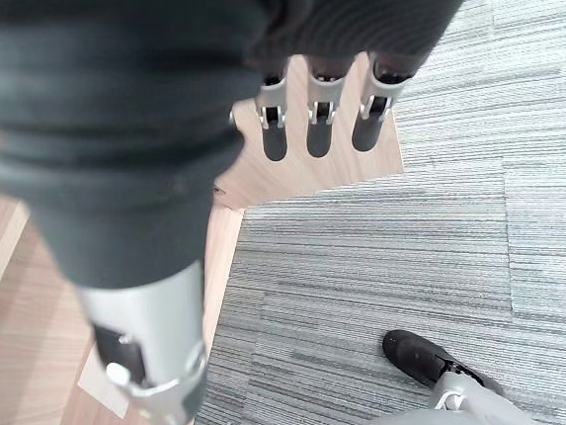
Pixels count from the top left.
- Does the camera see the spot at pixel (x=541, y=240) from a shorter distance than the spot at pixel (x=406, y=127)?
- yes
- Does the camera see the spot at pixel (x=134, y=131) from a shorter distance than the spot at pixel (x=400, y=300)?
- yes
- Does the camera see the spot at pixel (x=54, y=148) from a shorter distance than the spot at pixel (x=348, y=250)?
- yes
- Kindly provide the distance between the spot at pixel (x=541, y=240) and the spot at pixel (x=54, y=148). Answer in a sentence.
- The spot at pixel (x=54, y=148) lies at a distance from the spot at pixel (x=541, y=240) of about 26.8 inches.
